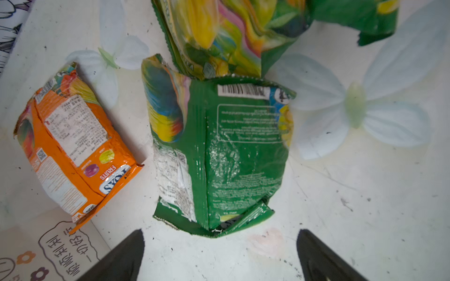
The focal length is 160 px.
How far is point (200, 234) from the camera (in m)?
0.15
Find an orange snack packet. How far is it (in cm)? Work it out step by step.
Position in the image: (82, 160)
Opposite edges: (36, 91), (108, 200)
Size in pixels = sqrt((108 - 36)^2 + (200 - 91)^2) = 131 px
True size: about 14.3 cm
Depth = focal length * true size / size in pixels = 160 * 14.3 / 131 = 17.5 cm
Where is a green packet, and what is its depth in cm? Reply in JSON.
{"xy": [221, 122], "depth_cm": 9.0}
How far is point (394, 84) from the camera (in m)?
0.11
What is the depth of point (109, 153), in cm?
16.9
